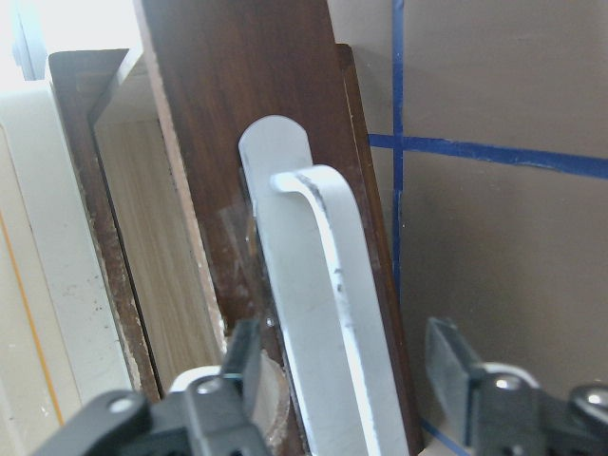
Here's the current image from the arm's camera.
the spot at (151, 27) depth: 0.143 m
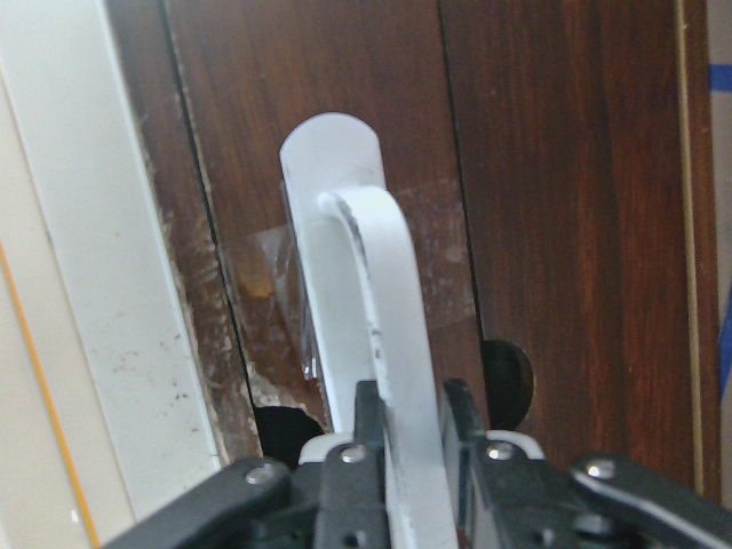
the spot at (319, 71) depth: 0.155 m
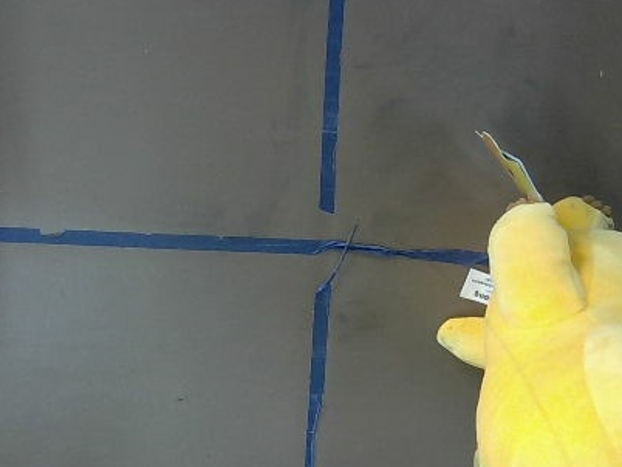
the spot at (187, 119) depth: 0.463 m
